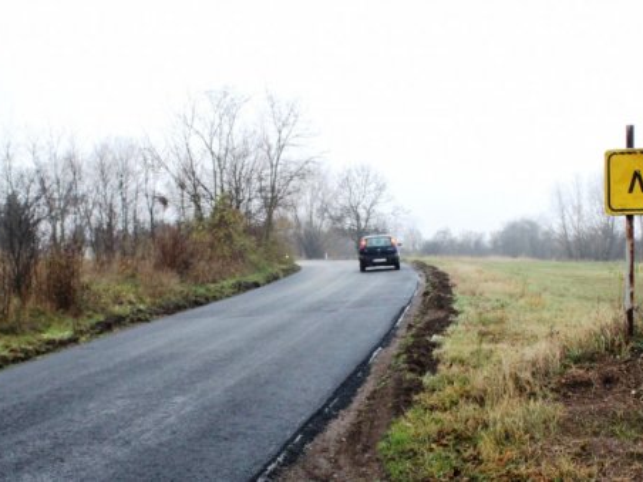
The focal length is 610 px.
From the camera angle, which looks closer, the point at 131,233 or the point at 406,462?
the point at 406,462

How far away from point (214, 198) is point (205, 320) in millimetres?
18512

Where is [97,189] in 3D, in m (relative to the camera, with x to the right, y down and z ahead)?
(-19.67, -4.49, 53.67)

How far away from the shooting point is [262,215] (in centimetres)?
3707

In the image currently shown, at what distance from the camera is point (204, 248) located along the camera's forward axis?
24.6m

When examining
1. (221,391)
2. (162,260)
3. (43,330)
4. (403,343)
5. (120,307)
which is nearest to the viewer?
(221,391)

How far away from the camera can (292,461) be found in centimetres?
486

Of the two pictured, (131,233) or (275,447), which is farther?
(131,233)

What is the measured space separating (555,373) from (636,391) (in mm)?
841

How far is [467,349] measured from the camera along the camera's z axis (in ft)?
27.4

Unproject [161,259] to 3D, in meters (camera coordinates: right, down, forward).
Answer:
(-5.44, 0.63, 20.79)

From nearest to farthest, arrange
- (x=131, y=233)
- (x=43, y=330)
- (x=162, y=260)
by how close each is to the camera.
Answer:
(x=43, y=330) → (x=162, y=260) → (x=131, y=233)

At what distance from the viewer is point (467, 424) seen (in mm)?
5130

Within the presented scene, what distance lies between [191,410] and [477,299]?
9.90 metres

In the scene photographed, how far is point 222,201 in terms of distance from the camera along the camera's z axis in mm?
29888

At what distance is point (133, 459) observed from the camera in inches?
192

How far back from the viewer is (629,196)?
21.8 feet

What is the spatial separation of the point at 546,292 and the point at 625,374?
1221cm

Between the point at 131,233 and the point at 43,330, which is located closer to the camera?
the point at 43,330

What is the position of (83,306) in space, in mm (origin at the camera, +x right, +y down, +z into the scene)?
(-5487, 1506, 14078)

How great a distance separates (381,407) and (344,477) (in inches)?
70.8

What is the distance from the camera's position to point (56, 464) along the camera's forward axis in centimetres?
482

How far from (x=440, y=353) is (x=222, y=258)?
19148 millimetres
